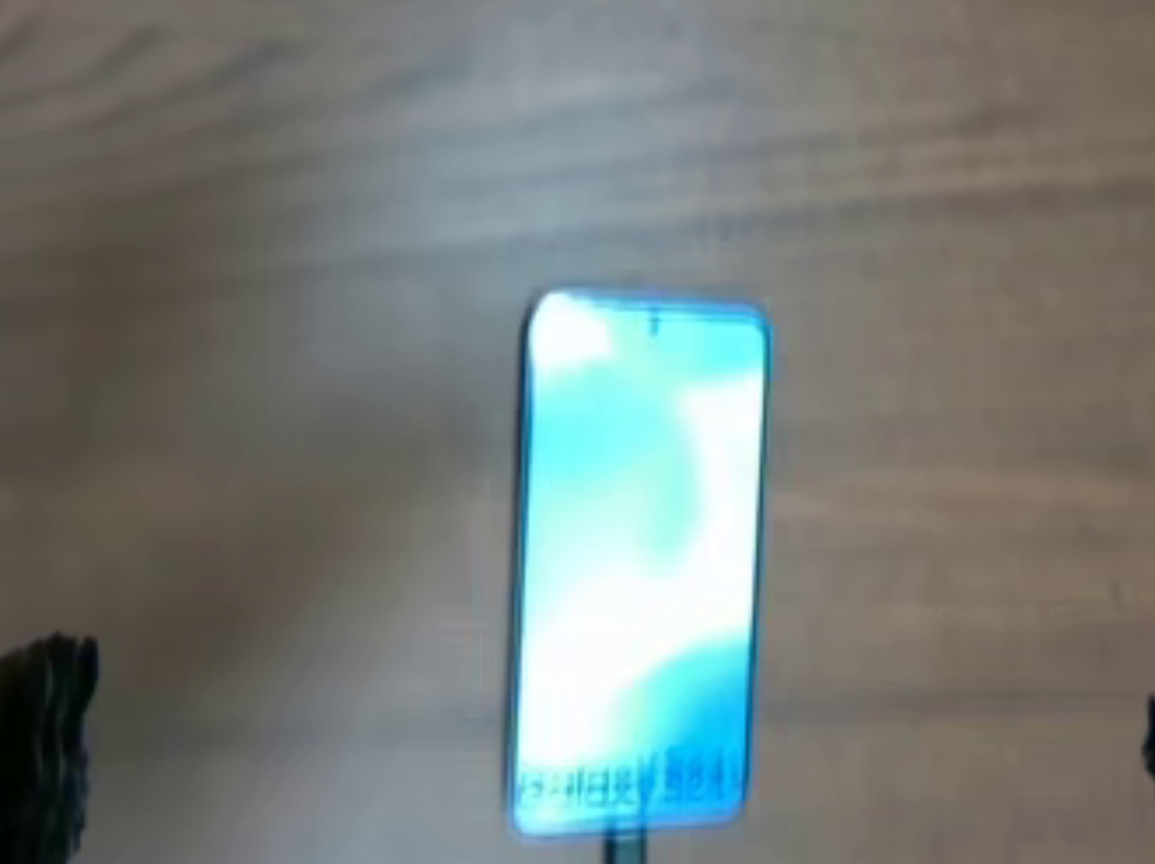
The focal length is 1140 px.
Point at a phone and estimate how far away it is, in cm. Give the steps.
Position in the image: (645, 365)
Edge pixels: (628, 827), (648, 296)
Span in the image = √((648 - 628)² + (827 - 296)²) = 531 px
Actual span ≈ 16.3 cm
Distance = focal length × actual span / span in the image = 1140 × 16.3 / 531 = 35.0 cm
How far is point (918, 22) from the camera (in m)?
0.369
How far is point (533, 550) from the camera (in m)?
0.337
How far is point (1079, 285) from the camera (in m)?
0.389
